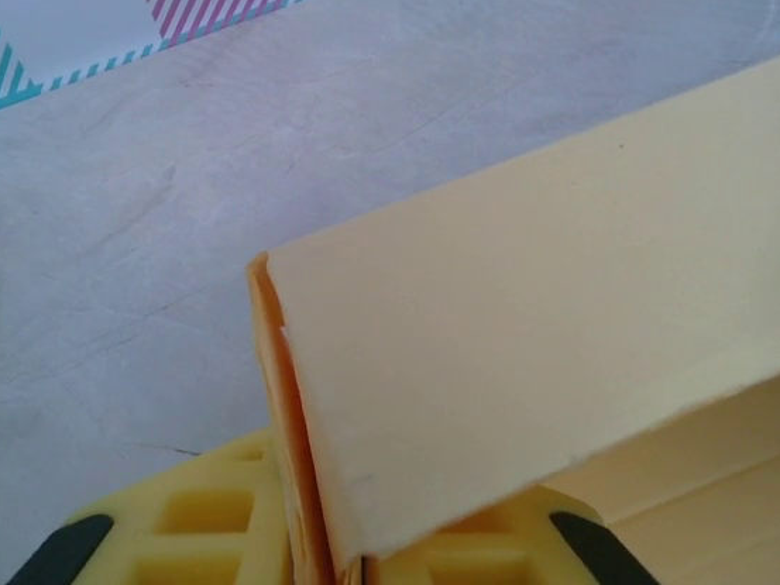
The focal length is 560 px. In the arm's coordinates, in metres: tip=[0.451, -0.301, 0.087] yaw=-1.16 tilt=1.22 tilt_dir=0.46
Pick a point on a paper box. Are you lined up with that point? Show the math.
Paper box: at (562, 317)
Where the gripper would land if it went straight down: (331, 457)
Gap right in the image ≈ 0.031 m
Gap up in the image ≈ -0.001 m
Image right, in the arm's axes = (cos(yaw), sin(yaw)) = (cos(-1.16), sin(-1.16)) = (0.399, -0.917)
Image up, in the arm's axes = (-sin(yaw), cos(yaw)) = (0.917, 0.399)
Move = gap right × image right + gap up × image up = 0.031 × (0.399, -0.917) + (-0.001) × (0.917, 0.399) = (0.011, -0.029) m
Goal = tip + move = (0.451, -0.301) + (0.011, -0.029) = (0.462, -0.330) m
Distance to move = √(0.011² + (-0.029)²) = 0.031 m
Lined up (within 0.02 m)? 0.031 ≥ 0.02, so no
